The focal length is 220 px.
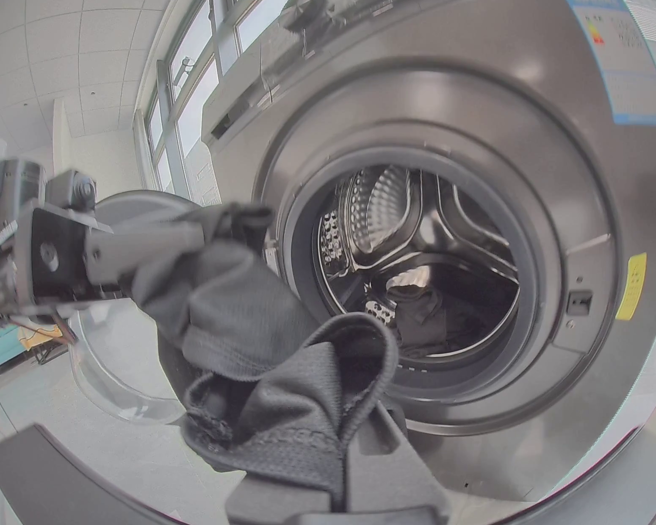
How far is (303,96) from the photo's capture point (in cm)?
20.2

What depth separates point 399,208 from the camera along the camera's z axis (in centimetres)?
48.5

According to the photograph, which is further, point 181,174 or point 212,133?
point 181,174

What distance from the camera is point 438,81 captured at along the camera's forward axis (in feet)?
0.419

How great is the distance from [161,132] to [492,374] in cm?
377.9

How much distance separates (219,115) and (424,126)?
31.7cm

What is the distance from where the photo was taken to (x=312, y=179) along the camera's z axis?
0.241 m

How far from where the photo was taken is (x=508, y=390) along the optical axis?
0.585 feet

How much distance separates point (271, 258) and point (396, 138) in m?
0.260

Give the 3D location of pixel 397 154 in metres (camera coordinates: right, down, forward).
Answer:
(0.060, -0.093, 0.173)

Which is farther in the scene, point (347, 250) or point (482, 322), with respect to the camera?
point (347, 250)

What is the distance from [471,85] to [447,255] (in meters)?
0.368

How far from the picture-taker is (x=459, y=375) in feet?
0.773

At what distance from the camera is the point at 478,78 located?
0.358 feet

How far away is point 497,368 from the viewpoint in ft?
0.597

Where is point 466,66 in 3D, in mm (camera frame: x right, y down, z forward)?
(103, -144, 109)

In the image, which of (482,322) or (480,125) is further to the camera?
(482,322)

